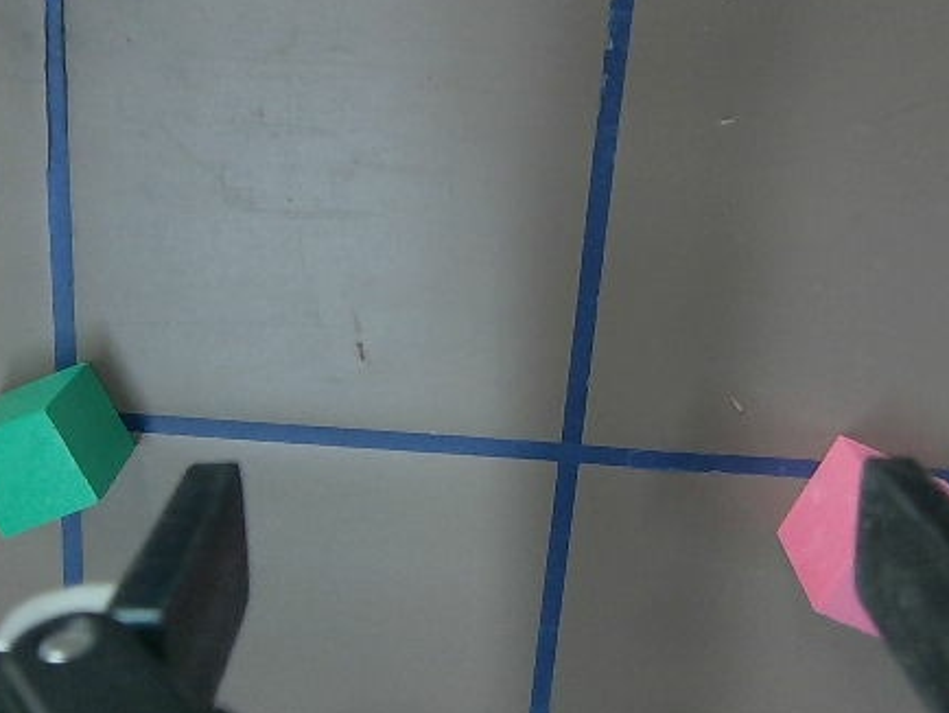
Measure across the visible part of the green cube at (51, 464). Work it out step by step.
Physical size ~ 6.3 cm
Edges: (11, 392), (77, 511)
Size in the image = sqrt((77 - 11)**2 + (511 - 392)**2) = 136 px
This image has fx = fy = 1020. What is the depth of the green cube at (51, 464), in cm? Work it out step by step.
Depth = focal length * physical size / size in the image = 1020 * 6.3 / 136 = 47.2 cm
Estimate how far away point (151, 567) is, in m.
0.114
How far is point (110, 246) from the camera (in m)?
0.459
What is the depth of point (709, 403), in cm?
47.9
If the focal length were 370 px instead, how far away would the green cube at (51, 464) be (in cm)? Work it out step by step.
Depth = focal length * physical size / size in the image = 370 * 6.3 / 136 = 17.1 cm
